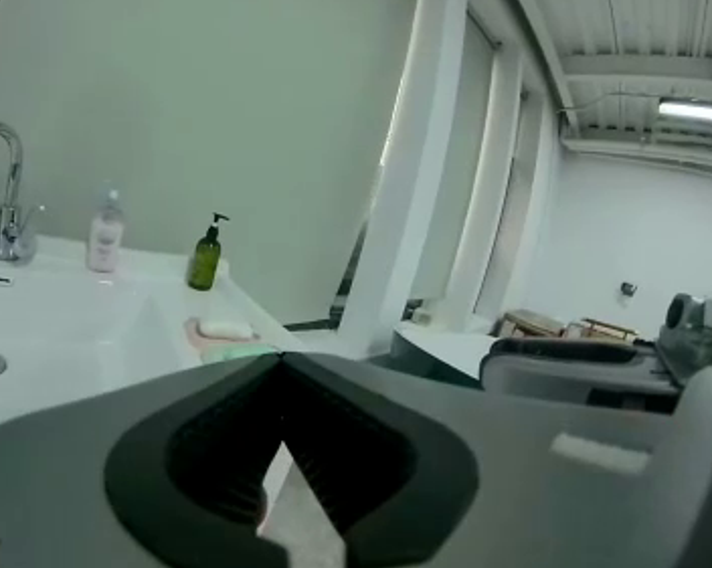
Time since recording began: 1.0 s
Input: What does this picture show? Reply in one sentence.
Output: A gripper's dark jaws are seen up close in front of a white sink with bottles on its edge, in a bright room with tall windows.
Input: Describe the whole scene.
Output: A grey and black gripper fills the bottom of the view, with a white sink, a faucet and two bottles behind it on the left. Pale green-grey blinds and white columns line the wall, and on the right the room extends back to a white wall under a ceiling with a lit lamp.
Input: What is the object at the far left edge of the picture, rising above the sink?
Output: A chrome faucet
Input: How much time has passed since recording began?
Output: 1.0 s
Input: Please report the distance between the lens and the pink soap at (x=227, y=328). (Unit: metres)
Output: 0.49 m
